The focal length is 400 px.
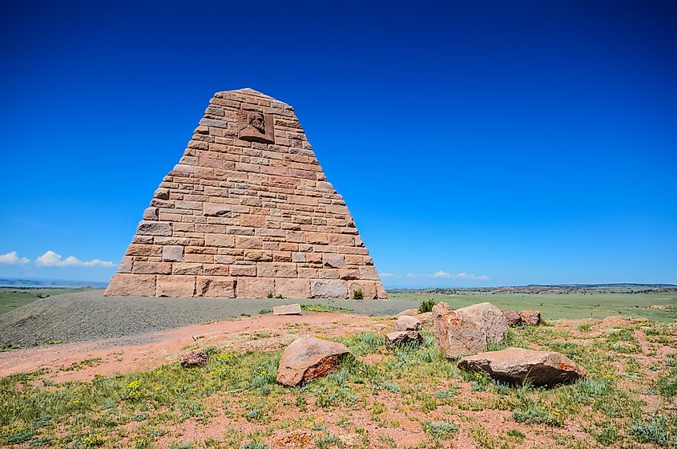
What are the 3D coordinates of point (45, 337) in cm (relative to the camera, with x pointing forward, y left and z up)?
(873, 641, -246)

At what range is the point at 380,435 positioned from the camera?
3.63 m

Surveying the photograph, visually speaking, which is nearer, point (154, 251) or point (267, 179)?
point (154, 251)

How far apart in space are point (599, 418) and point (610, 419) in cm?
9

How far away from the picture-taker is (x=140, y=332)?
28.9 feet

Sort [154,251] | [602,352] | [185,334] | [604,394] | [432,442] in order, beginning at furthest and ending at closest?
[154,251] > [185,334] > [602,352] > [604,394] > [432,442]

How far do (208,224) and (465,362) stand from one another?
32.6 feet

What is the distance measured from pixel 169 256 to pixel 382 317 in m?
6.74

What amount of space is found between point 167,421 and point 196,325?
4.96m

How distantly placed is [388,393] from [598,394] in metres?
2.20

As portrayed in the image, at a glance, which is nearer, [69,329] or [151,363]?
[151,363]

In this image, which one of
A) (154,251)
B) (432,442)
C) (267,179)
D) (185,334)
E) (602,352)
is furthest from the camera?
(267,179)

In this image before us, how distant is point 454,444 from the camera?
3.45m

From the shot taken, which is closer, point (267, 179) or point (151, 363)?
point (151, 363)

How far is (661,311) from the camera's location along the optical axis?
39.5 feet

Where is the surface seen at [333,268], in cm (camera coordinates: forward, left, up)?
(1387, 17, -152)

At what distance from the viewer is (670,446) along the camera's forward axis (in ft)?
10.4

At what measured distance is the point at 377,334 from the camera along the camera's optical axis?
739 cm

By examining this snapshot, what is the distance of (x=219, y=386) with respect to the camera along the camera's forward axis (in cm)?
521

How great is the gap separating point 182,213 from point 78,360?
6454mm

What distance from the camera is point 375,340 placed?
22.0 feet

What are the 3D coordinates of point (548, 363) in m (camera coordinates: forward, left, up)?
(4.35, -2.28, -1.51)

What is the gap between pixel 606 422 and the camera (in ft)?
11.9
